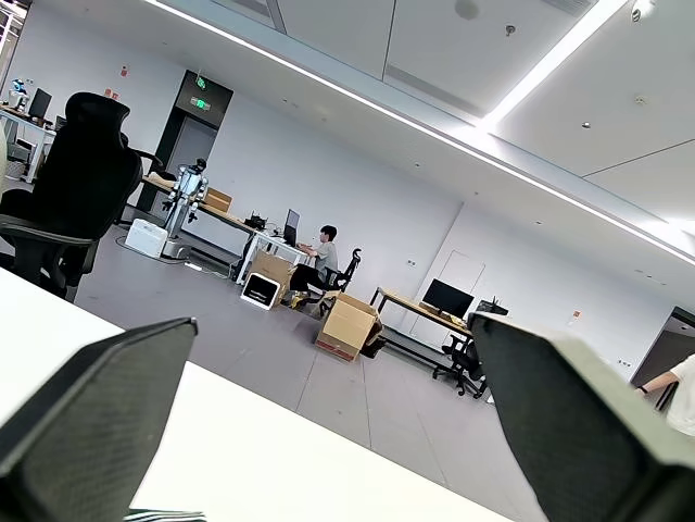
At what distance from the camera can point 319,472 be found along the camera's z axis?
1.236 feet

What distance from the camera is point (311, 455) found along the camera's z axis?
15.64 inches

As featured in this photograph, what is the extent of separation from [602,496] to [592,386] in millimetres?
17

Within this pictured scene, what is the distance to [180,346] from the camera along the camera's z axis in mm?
83

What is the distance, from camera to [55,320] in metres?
0.425

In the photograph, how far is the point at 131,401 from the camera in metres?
0.061

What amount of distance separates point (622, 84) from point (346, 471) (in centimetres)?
279.8

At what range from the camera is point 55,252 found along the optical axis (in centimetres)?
97.2

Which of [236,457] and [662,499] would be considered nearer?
[662,499]

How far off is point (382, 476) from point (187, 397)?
26.0 cm

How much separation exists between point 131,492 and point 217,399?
383 mm

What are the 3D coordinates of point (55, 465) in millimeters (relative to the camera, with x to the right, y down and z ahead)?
(-39, 24, 44)

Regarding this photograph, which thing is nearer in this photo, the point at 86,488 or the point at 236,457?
the point at 86,488

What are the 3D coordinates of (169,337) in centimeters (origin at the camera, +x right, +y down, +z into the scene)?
(-4.0, 1.2, 7.6)

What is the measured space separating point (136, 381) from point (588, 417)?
3.21 inches

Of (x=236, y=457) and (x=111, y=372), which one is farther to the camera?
(x=236, y=457)

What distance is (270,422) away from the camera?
1.376ft

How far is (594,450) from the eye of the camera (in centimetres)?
5.5

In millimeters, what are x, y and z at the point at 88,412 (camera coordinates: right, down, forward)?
(-39, 19, 50)

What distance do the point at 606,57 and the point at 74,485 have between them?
2816mm

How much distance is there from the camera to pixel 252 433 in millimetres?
389
